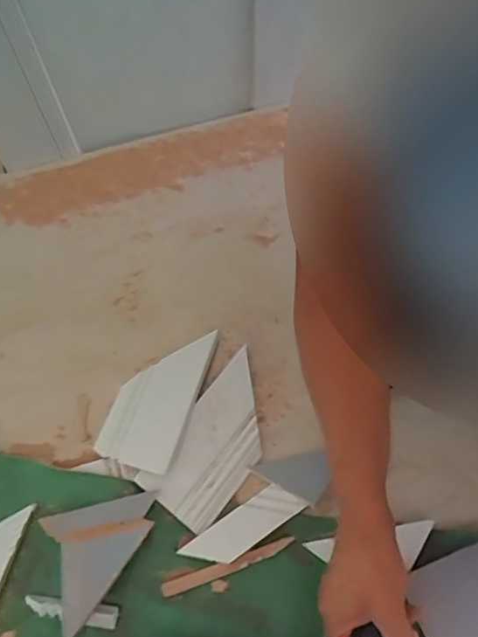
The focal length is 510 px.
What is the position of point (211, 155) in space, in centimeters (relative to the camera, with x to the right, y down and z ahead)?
(-4.4, -25.8, 80.0)

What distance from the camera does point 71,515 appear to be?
1.771 feet

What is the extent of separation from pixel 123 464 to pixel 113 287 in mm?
245

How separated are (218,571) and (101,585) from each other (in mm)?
117

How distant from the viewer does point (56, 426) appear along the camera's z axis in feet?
1.984

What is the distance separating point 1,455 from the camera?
0.574 meters

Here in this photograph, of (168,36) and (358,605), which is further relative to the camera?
(168,36)

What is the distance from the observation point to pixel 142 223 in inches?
28.96

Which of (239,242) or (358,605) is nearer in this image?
(358,605)

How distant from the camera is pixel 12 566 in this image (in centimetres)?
53.5

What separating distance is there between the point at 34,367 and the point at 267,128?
20.12 inches

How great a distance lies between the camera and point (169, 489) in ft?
1.820

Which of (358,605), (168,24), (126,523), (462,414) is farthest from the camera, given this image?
(168,24)

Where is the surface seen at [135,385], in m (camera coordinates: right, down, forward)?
(-0.126, 0.082, 0.620)

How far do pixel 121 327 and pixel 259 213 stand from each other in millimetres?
258

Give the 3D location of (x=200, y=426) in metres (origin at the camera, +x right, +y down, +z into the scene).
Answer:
(-0.045, 0.125, 0.587)

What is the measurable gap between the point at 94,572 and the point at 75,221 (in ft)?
1.544

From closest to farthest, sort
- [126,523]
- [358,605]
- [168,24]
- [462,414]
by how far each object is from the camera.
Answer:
[358,605] → [126,523] → [462,414] → [168,24]

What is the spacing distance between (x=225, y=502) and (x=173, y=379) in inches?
6.11

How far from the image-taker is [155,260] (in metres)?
0.706

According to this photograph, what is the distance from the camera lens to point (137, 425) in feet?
1.927

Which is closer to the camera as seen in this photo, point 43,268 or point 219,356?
point 219,356

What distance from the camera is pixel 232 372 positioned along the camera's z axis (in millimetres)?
624
